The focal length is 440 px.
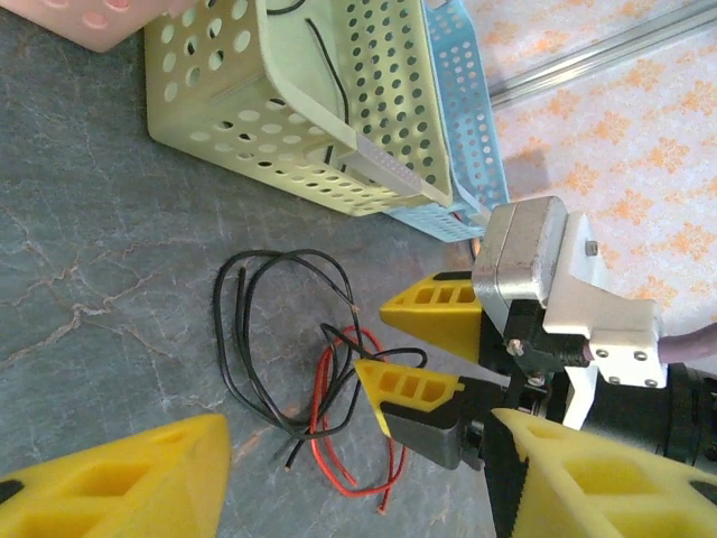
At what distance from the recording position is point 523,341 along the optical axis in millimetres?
142

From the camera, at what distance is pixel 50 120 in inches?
6.85

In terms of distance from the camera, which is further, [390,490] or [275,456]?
[390,490]

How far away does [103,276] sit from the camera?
0.589ft

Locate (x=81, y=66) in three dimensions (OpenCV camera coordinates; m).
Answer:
(-0.118, -0.088, 0.189)

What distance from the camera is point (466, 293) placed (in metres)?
0.227

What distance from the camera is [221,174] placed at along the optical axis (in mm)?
248

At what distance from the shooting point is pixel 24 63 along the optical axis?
6.67 inches

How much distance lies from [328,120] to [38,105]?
11.4cm

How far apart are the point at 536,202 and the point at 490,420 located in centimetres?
8.8

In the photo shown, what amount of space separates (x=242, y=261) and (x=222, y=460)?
169 millimetres

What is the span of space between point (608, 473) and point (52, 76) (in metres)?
0.225

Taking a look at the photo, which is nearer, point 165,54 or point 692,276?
point 165,54

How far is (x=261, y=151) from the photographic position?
225 mm

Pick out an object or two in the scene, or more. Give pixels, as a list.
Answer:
- black cable (242, 337)

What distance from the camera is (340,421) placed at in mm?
294

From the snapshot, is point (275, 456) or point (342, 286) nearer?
point (275, 456)

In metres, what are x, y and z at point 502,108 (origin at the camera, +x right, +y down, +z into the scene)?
(0.284, -0.308, 0.834)
